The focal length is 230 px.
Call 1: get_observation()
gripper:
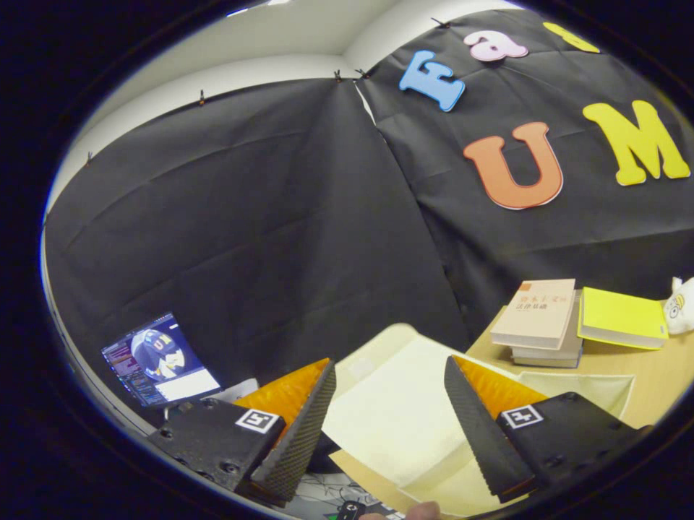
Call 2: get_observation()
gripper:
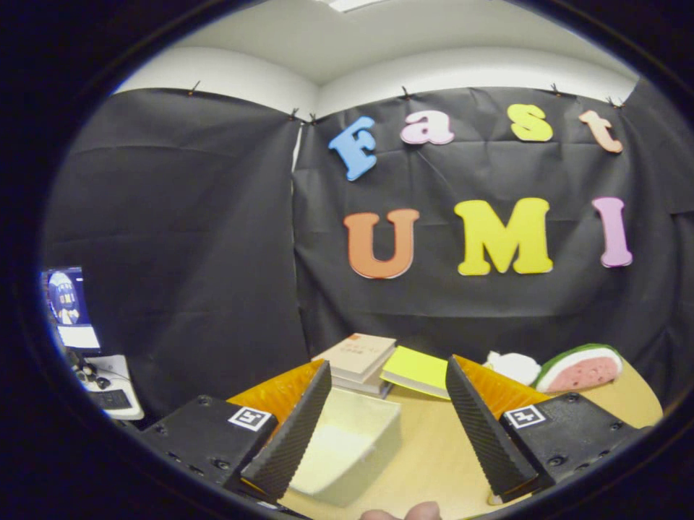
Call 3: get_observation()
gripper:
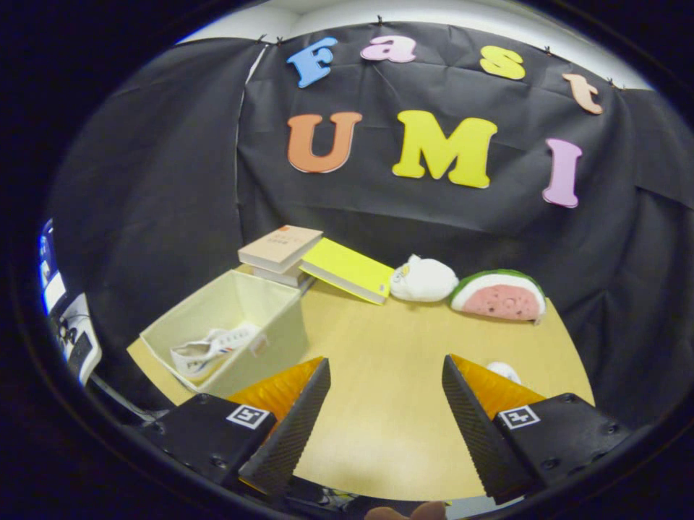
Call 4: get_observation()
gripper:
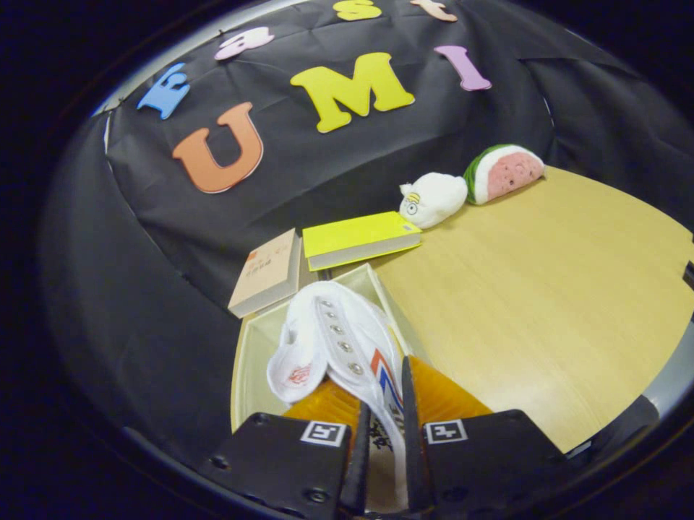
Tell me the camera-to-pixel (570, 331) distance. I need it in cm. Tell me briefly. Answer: Its depth is about 19.6 cm.
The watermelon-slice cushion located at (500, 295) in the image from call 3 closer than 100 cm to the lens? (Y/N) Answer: Y
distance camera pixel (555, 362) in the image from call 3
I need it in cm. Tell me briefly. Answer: 33.5 cm from the camera.
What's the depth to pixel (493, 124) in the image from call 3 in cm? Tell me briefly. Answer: The camera is 56.6 cm from pixel (493, 124) in the image from call 3.
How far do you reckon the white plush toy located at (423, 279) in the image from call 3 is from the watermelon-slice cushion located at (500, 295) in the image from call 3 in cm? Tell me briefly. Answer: Approximately 22.6 cm.
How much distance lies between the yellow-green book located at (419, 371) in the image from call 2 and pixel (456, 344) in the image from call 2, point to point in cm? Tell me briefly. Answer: About 34.0 cm.
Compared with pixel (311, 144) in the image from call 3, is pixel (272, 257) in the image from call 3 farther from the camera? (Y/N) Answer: N
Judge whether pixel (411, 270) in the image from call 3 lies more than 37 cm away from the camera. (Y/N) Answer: Y
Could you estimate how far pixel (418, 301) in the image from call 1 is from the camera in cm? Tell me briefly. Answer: It's 84.5 cm away.
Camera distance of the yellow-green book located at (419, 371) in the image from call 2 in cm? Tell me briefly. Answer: Roughly 52.1 cm.
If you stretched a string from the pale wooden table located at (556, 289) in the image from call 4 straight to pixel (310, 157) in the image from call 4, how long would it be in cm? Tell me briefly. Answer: approx 76.0 cm
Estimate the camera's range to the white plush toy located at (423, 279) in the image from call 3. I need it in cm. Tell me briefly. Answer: Close to 61.3 cm.
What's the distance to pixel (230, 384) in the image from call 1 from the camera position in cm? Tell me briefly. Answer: Looks like 66.8 cm.
